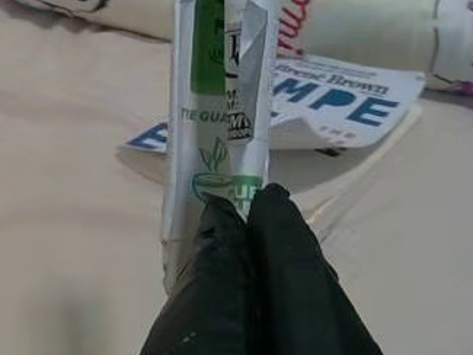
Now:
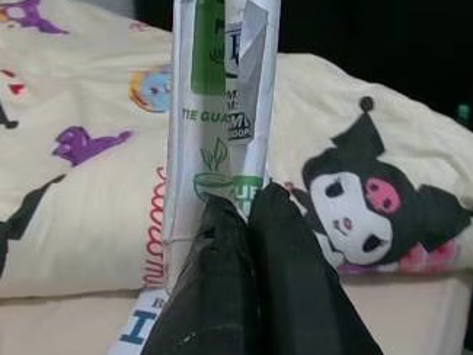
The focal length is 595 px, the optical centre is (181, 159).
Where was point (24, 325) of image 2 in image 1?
[127, 52]
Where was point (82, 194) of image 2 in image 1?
out of view
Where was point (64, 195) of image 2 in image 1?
out of view
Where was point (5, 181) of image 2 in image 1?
out of view
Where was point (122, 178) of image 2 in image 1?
out of view
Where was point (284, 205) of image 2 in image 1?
on the gripper
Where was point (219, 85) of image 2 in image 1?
moved
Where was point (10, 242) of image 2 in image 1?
out of view
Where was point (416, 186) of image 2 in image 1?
out of view
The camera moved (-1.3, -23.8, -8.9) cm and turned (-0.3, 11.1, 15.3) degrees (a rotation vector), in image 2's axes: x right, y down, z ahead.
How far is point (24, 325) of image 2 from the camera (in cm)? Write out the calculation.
In image 1: (127, 52)
Lens distortion: small
Corrected for the turn = (127, 52) rotated by (0.3, -11.1, -15.3) degrees = (-20, 79)
Shift in y = 79 - 325 = -246 px
Pixels from centre = 79 - 159 = -80 px
Depth = (focal length * move down - pixels from centre * move ahead) / shift = (595 * (-23.8) - (-80) * (-8.9)) / (-246) = (-14161 - 712) / (-246) = -14873 / (-246) = 60.5 cm
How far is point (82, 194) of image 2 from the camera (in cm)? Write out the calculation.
In image 1: out of view, so can't triangulate
Estimated depth ~ 60.5 cm
